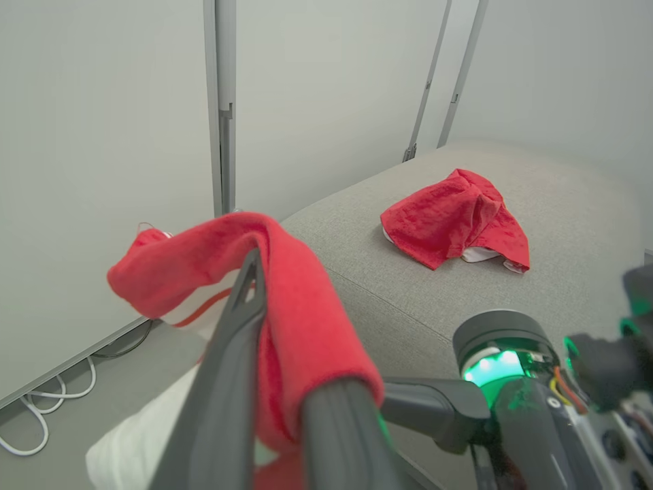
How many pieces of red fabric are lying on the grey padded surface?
Just one
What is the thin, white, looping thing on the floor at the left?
A cable
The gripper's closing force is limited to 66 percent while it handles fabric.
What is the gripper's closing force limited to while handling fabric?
The closing force is limited to 66 percent.
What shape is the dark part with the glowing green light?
It is roughly cylindrical, like a short tube.
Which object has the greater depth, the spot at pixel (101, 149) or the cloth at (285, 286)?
spot at pixel (101, 149)
